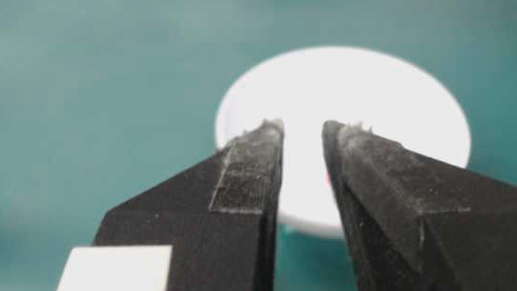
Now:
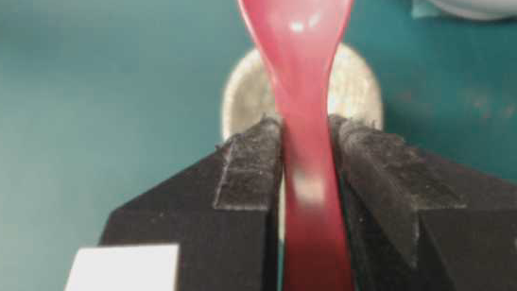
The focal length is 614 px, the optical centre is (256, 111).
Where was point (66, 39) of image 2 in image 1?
[14, 243]
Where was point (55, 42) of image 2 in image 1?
[5, 246]
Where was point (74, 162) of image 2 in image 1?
out of view
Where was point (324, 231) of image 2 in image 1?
out of view
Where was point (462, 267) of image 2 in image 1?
on the gripper
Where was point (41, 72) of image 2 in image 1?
out of view
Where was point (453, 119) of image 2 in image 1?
out of view
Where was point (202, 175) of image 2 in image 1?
on the gripper
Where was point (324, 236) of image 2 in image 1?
out of view
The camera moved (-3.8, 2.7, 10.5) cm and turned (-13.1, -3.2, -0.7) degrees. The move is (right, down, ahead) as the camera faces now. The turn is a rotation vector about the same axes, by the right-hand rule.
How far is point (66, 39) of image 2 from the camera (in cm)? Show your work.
Same point in image 1: (14, 243)
Lens distortion: small
Without the rotation = (14, 243) rotated by (13.1, 3.2, 0.7) degrees = (57, 97)
Parallax in y = 97 - 39 = 58 px
Pixels from centre = 97 - 111 = -14 px
Depth = (focal length * move down - pixels from centre * move ahead) / parallax = (614 * 2.7 - (-14) * 10.5) / 58 = (1657.8 - (-147)) / 58 = 1804.8 / 58 = 31.1 cm
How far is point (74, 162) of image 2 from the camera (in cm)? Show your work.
Same point in image 1: out of view, so can't triangulate
Depth by eye ≈ 26.5 cm
